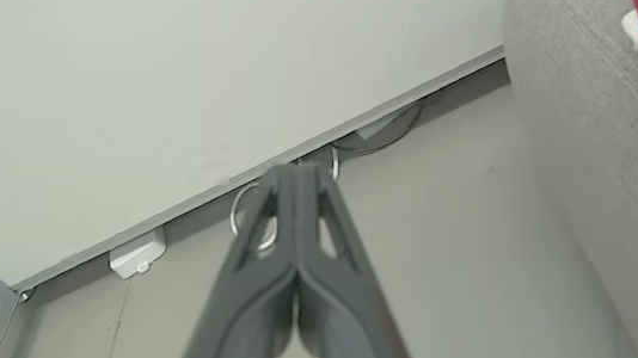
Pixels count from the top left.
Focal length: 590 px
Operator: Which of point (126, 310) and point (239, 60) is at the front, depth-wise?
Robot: Point (239, 60).
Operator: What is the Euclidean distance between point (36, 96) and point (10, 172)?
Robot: About 145 mm.
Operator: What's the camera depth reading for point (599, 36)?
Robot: About 320 mm.
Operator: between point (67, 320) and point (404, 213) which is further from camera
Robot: Point (67, 320).
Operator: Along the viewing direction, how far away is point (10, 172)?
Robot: About 832 mm.
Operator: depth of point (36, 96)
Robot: About 758 mm.
